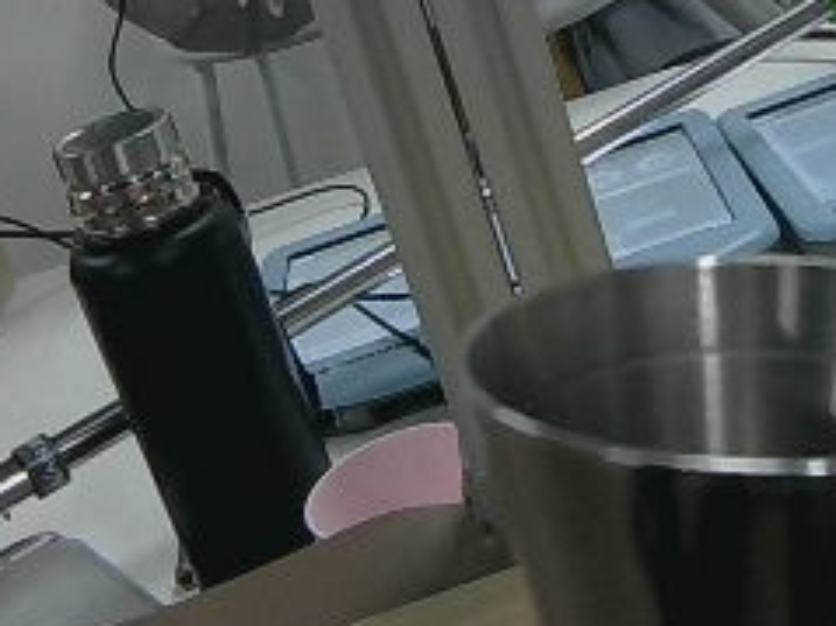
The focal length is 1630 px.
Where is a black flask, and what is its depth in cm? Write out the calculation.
Pixel: (162, 271)
Edges: (110, 370), (270, 307)
Apparent span = sqrt((270 - 110)**2 + (370 - 307)**2) = 172 px
Real span ~ 6.7 cm
Distance from the camera = focal length * real span / apparent span = 1630 * 6.7 / 172 = 63.5 cm
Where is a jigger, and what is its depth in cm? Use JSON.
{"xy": [823, 547], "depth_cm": 15.8}
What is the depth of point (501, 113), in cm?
48.6
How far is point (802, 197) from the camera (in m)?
0.893
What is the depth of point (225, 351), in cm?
65.8
